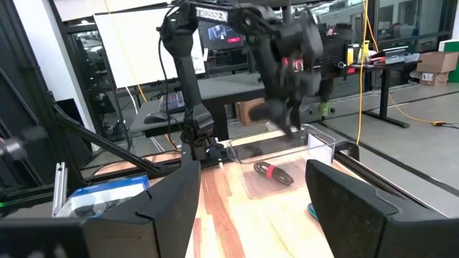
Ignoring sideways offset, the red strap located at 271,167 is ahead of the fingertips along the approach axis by 35cm.
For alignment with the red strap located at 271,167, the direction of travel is right.
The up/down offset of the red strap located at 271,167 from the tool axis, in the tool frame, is 20cm down.
